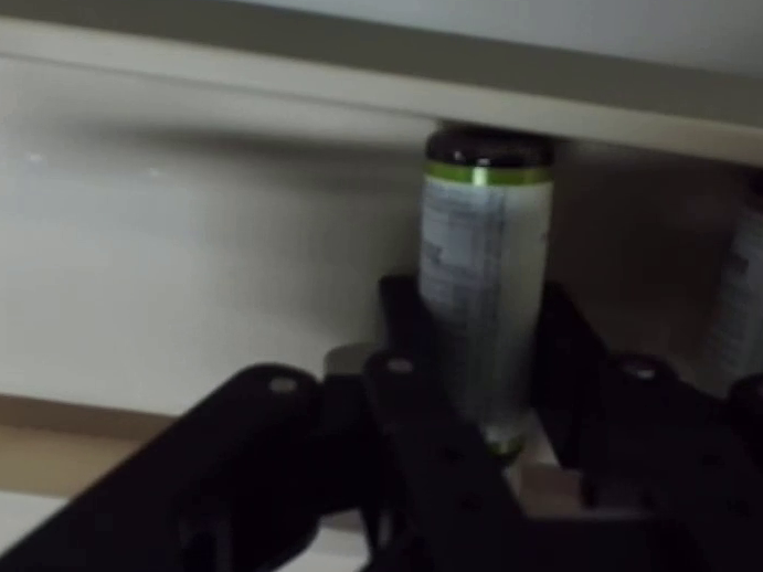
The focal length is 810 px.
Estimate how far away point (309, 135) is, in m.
0.163
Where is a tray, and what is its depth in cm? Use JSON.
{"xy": [61, 43], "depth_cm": 13.9}
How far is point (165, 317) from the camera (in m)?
0.173
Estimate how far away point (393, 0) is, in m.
0.158
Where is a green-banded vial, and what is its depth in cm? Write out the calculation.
Location: (486, 295)
Opposite edges: (418, 284), (542, 293)
Size in the image = sqrt((542 - 418)**2 + (293 - 284)**2) = 124 px
Real size ~ 2.3 cm
Distance from the camera = focal length * real size / size in the image = 810 * 2.3 / 124 = 15.0 cm
